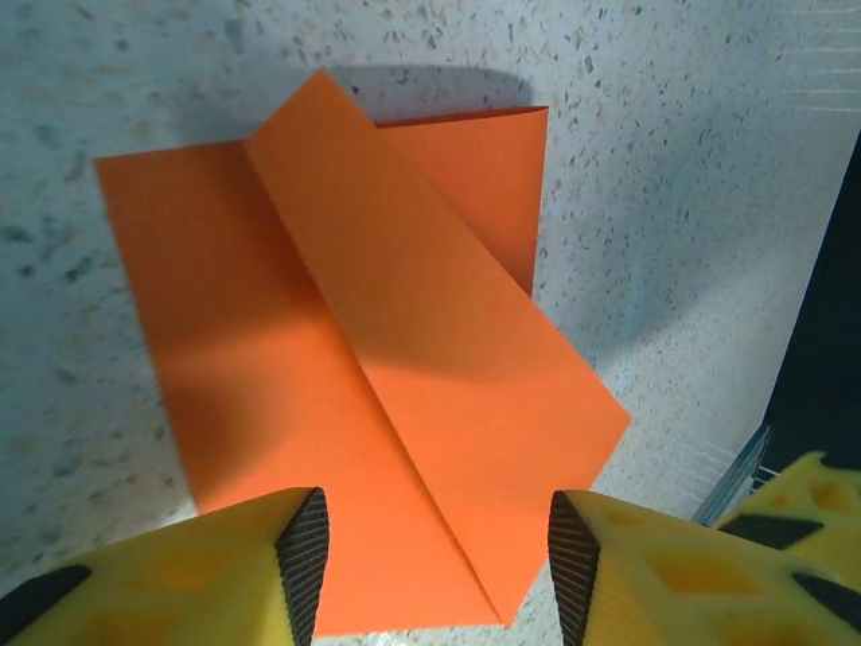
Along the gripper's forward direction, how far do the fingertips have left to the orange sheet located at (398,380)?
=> 20 millimetres
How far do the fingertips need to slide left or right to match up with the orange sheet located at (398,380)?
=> 8 millimetres to the left
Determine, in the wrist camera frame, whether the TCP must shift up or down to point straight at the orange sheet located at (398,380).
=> up
